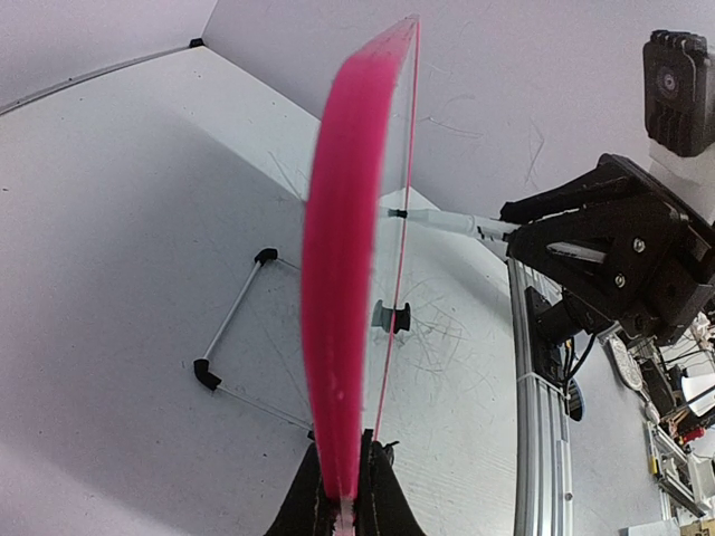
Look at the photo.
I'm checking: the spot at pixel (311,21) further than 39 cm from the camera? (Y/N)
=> Y
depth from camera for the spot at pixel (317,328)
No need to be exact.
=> 4 cm
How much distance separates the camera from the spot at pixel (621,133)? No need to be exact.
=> 52 cm
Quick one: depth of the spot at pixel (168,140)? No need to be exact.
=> 40 cm
